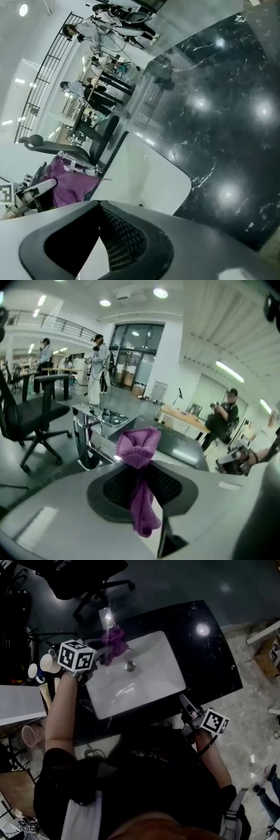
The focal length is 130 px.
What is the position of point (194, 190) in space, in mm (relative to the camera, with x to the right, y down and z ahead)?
(65, 57, 146)

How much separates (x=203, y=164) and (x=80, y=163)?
0.422 meters

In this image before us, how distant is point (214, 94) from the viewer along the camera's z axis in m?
0.173

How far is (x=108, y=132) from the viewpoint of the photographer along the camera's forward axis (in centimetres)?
102.5

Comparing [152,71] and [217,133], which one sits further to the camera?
[152,71]

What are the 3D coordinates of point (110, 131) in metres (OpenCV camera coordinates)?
(-0.240, -0.071, 1.038)

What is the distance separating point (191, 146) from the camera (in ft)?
0.593

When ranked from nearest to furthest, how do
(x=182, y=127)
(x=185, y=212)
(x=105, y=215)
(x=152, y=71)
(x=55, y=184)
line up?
(x=105, y=215) < (x=185, y=212) < (x=182, y=127) < (x=55, y=184) < (x=152, y=71)

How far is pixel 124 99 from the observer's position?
269.2cm

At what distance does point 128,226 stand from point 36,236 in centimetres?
5.2

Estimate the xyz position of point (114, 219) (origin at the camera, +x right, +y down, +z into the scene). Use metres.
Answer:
(-0.015, 0.055, 0.078)

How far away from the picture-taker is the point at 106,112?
327.5 centimetres

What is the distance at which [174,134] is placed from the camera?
0.721ft

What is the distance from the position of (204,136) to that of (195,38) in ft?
0.782

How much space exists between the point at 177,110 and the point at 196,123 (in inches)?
2.30

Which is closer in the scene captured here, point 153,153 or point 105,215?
point 105,215

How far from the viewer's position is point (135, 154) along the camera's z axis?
314 millimetres

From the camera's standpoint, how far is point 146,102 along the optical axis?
0.366 meters

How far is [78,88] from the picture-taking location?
2713 millimetres

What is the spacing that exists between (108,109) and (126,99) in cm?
92.0

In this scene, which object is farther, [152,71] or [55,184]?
[152,71]

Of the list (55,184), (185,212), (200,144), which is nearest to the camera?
(185,212)

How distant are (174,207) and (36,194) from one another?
34.8cm
